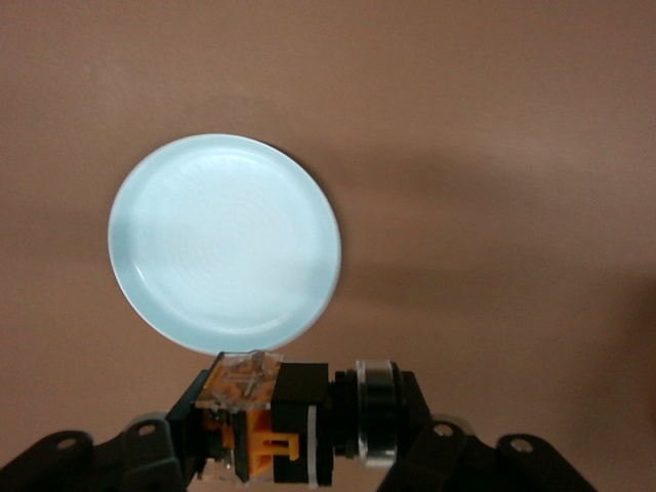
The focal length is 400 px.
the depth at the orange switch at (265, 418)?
About 12.2 cm.
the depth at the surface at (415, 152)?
About 32.2 cm.
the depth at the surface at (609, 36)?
About 30.3 cm.
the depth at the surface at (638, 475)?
About 42.0 cm.
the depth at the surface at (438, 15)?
About 29.5 cm.
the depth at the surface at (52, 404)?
About 37.5 cm.
